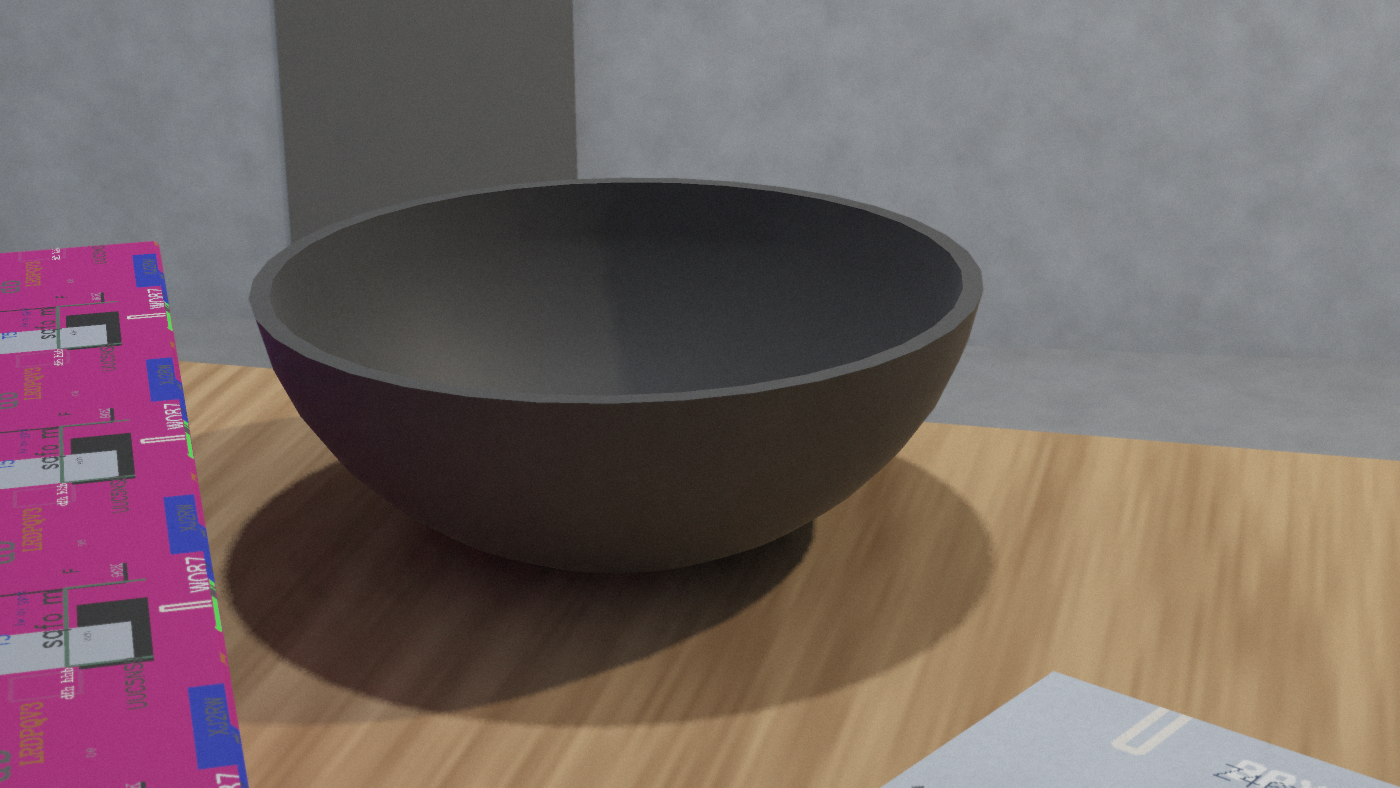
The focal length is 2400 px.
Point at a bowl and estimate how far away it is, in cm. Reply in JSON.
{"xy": [617, 329], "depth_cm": 41.0}
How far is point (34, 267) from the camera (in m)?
0.379
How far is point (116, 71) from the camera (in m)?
2.794
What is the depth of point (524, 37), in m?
2.669
